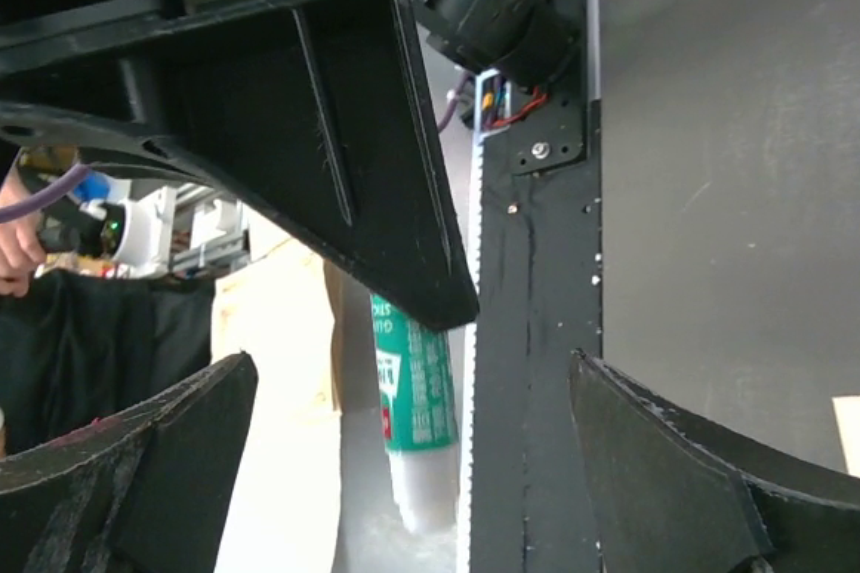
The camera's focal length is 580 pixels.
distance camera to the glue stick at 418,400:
14.1 centimetres
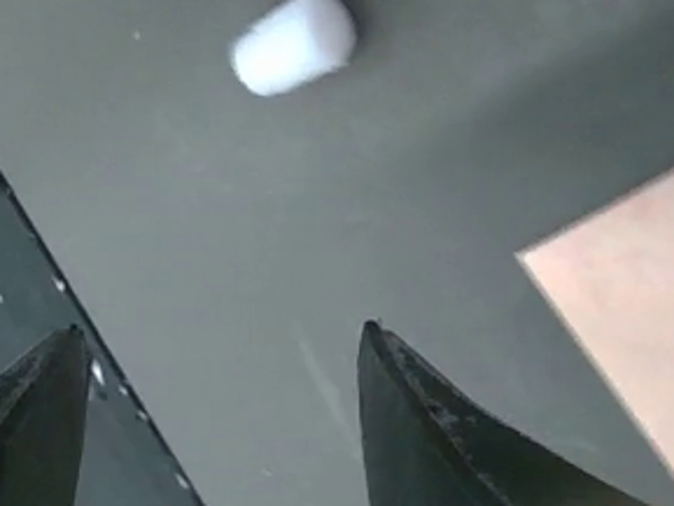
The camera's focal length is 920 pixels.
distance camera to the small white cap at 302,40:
18.0 centimetres
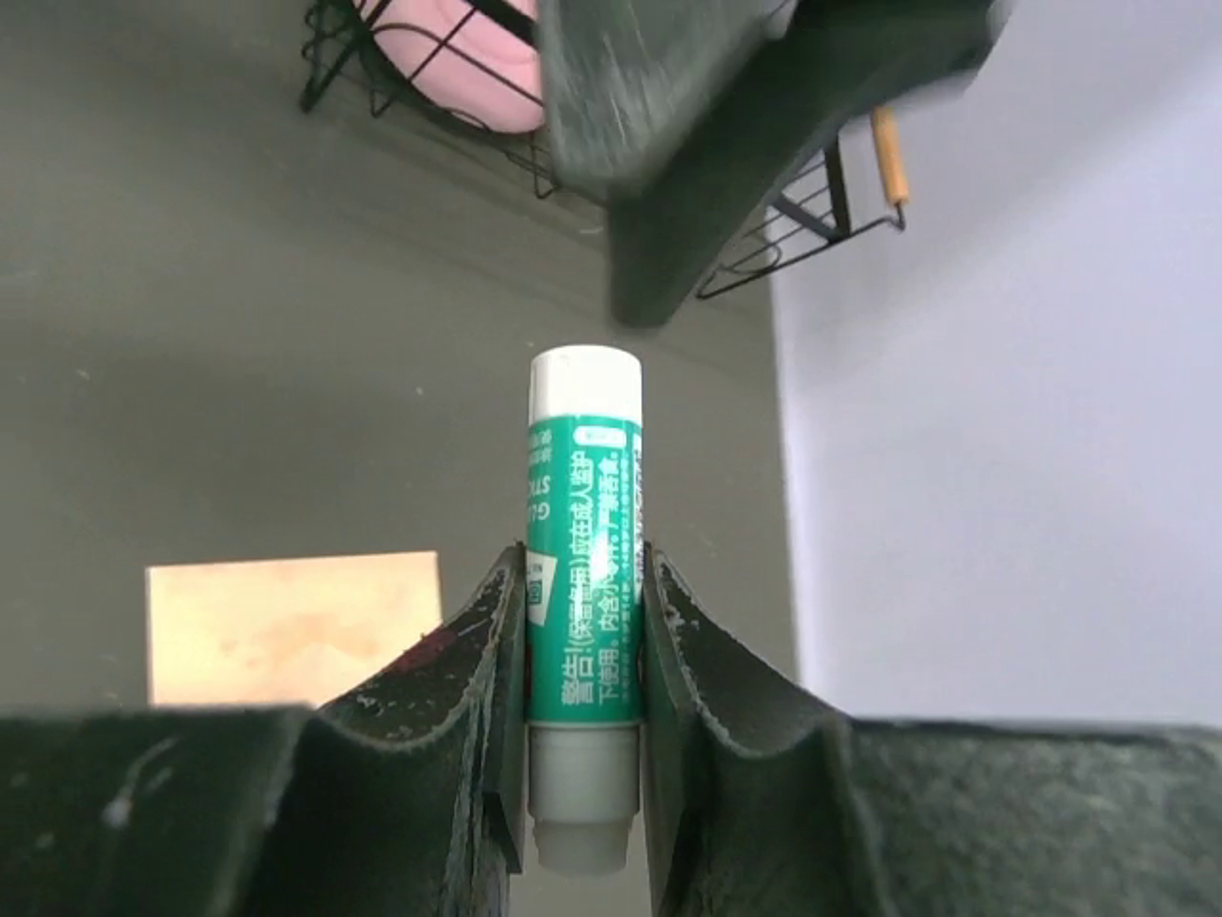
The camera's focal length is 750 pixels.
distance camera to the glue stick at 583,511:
11.9 centimetres
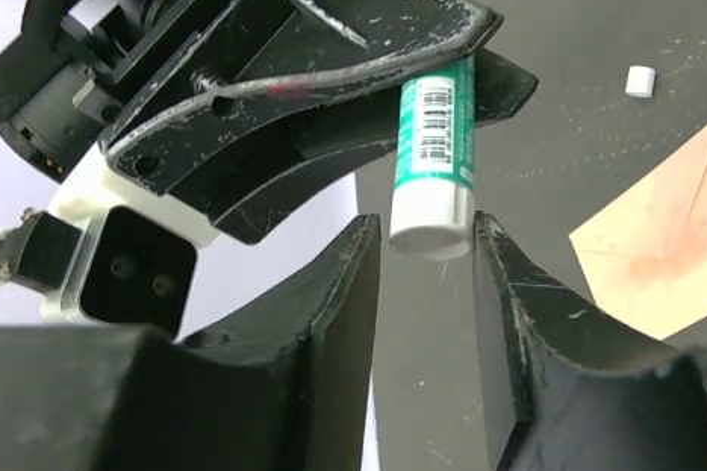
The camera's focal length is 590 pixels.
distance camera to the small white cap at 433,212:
13.3 centimetres
